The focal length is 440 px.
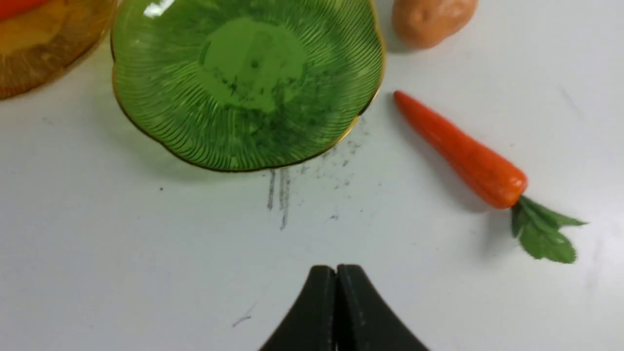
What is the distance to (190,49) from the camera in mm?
439

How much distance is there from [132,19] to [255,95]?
0.434 ft

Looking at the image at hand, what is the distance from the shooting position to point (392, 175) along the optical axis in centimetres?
40.7

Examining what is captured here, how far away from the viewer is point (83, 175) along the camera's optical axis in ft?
1.360

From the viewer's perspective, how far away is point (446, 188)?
402 mm

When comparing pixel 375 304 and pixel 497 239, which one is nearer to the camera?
pixel 375 304

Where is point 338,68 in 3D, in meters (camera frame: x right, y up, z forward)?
(0.016, 0.111, 0.428)

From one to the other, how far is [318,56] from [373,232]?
0.181m

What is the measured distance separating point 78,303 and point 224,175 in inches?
6.57

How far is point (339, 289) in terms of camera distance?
0.326 feet

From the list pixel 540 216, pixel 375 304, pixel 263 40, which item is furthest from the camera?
pixel 263 40

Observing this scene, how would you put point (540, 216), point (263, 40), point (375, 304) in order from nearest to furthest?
point (375, 304) < point (540, 216) < point (263, 40)

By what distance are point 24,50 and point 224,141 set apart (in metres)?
0.225

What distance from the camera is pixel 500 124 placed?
0.419 m

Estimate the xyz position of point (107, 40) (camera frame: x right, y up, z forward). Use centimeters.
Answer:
(-21.6, 14.5, 44.9)

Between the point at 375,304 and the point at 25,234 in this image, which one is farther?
the point at 25,234

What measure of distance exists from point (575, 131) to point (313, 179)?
0.249 meters

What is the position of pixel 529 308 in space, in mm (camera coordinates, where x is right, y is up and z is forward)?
(174, -105, 374)

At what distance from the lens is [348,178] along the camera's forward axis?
40.7cm

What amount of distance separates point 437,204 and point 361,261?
8.6 centimetres

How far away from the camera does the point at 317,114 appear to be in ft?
1.360

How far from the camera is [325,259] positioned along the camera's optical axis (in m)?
0.388

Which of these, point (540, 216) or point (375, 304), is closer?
point (375, 304)
